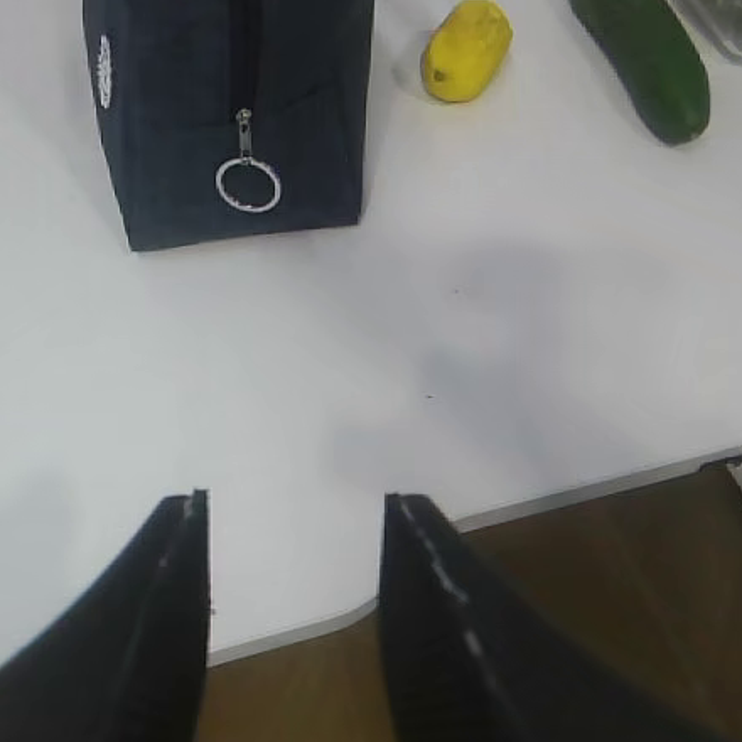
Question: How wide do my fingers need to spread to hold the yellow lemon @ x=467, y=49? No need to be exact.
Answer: About 4 cm.

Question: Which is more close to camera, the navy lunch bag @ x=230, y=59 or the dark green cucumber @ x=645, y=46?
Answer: The navy lunch bag.

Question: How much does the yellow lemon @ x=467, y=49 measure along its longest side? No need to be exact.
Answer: About 6 cm.

